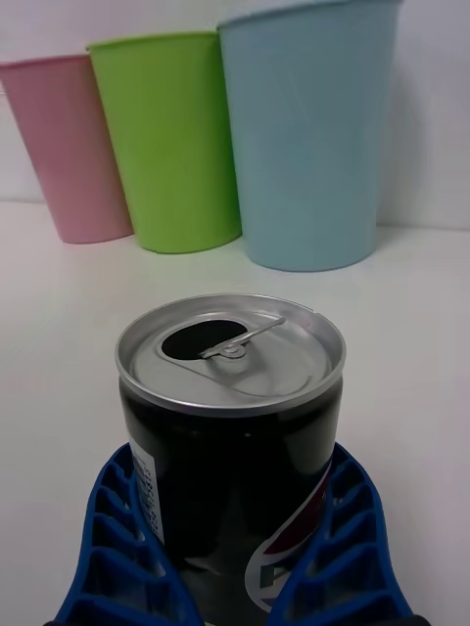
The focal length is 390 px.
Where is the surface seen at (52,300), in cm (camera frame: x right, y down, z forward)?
(-18.7, -1.6, 40.2)

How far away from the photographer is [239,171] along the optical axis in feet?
1.282

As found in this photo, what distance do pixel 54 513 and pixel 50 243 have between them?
465mm

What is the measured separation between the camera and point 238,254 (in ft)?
1.494

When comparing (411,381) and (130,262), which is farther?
(130,262)

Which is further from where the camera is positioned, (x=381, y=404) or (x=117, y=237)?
(x=117, y=237)

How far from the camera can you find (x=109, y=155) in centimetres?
49.0

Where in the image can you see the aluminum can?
(230, 429)

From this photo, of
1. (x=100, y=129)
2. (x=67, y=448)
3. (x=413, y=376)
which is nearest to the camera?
(x=67, y=448)

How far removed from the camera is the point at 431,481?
18.7 centimetres

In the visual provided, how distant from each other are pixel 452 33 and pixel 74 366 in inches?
18.39

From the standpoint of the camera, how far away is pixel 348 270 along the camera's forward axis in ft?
1.280

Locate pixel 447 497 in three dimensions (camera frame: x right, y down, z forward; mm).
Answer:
(102, 86, 179)

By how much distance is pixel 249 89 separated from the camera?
32.8cm

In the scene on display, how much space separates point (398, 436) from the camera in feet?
0.694

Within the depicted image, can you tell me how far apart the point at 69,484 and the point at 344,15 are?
36.6 centimetres

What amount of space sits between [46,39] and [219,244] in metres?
0.445

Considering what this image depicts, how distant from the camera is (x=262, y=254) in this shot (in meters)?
0.412
